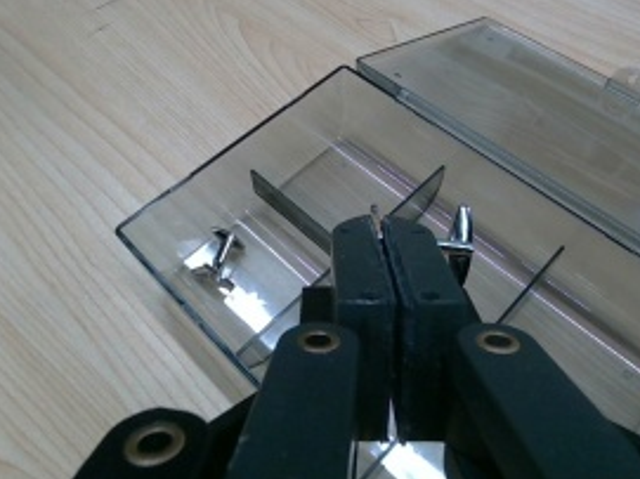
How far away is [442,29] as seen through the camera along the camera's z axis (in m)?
0.305

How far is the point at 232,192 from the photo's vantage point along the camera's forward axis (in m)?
0.224

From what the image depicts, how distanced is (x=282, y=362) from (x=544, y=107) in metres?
0.251

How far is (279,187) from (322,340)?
0.599ft

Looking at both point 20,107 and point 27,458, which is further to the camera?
point 20,107

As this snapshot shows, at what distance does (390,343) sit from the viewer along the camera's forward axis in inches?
3.11

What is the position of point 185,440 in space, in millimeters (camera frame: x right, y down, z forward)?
(-15, 22, 58)

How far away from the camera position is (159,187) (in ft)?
0.841

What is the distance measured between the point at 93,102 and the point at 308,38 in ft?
0.426

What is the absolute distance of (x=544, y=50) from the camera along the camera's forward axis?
0.290 metres

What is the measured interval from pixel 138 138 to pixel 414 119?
0.149 meters

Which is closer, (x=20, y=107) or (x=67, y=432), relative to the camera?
(x=67, y=432)

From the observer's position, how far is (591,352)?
19.9 cm

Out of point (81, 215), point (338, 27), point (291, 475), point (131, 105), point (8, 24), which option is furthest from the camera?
point (8, 24)

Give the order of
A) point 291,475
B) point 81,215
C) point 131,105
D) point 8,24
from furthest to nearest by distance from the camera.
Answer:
1. point 8,24
2. point 131,105
3. point 81,215
4. point 291,475

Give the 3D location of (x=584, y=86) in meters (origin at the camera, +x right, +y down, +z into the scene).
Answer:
(0.145, -0.084, 0.274)

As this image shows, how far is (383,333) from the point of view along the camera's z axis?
0.256 ft

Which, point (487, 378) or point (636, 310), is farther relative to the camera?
point (636, 310)

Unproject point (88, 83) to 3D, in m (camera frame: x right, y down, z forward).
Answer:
(-0.134, -0.091, 0.299)

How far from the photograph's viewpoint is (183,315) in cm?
22.0

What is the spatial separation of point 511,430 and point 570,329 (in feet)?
0.555

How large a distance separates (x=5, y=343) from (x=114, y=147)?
0.109 m

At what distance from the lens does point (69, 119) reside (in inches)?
11.20
